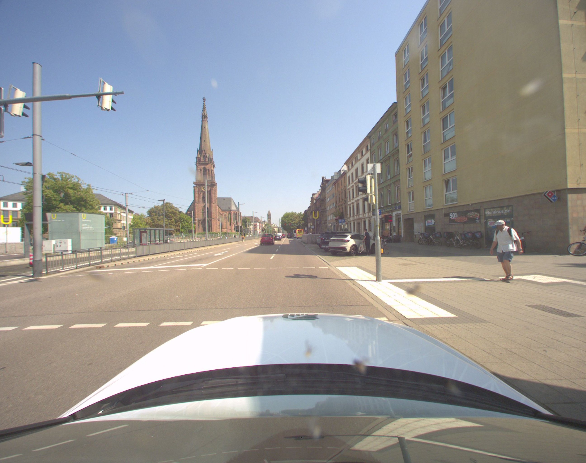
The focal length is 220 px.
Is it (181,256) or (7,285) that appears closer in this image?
(7,285)

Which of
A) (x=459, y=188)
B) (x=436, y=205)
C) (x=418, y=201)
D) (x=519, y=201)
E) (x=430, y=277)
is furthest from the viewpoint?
(x=418, y=201)

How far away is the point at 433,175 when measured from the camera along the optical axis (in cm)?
2047

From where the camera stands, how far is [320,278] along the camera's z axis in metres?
7.17

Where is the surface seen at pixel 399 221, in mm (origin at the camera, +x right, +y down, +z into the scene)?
(13037, -1082, 27822)

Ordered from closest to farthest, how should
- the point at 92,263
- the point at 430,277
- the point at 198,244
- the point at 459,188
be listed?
the point at 430,277 → the point at 92,263 → the point at 459,188 → the point at 198,244

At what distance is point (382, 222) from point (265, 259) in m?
24.8

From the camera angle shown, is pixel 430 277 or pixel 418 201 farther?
pixel 418 201

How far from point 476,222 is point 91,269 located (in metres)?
24.3

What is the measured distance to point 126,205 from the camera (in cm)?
2894

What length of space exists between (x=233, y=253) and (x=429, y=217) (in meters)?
18.8

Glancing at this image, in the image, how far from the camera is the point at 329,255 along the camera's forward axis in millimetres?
14639

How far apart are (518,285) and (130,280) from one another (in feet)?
38.2

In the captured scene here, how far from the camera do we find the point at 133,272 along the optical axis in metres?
9.25

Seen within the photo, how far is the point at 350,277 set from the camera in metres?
7.23

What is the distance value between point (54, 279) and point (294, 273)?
9.27m

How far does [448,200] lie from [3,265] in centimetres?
3345

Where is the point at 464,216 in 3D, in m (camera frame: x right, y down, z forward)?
(13.09, -1.05, 17.11)

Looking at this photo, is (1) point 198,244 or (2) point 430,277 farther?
(1) point 198,244

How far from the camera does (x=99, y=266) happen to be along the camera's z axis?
461 inches

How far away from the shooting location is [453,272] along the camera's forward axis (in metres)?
8.02

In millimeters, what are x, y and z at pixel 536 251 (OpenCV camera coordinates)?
(13389, 1151, 12258)

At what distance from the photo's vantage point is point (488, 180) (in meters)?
14.9
